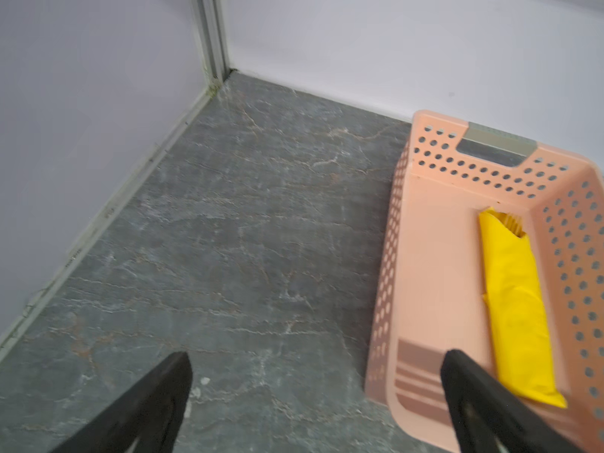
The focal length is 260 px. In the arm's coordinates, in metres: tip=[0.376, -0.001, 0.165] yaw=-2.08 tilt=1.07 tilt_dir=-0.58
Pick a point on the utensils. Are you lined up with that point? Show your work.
Utensils: pixel (513, 225)
Where the gripper would land if it went straight down: (287, 392)
Error right in the picture ~ 0.262 m
Error up in the picture ~ 0.156 m
Picture right, in the arm's axes = (cos(yaw), sin(yaw)) = (cos(-2.08), sin(-2.08)) = (-0.487, -0.873)
Picture up, in the arm's axes = (-sin(yaw), cos(yaw)) = (0.873, -0.487)
Move = error right * picture right + error up * picture up = 0.262 * (-0.487, -0.873) + 0.156 * (0.873, -0.487) = (0.009, -0.305) m
Goal = tip + move = (0.376, -0.001) + (0.009, -0.305) = (0.385, -0.306) m
Length of the move = sqrt(0.009**2 + (-0.305)**2) = 0.305 m
Lined up (within 0.02 m)? 0.305 >= 0.02, so no
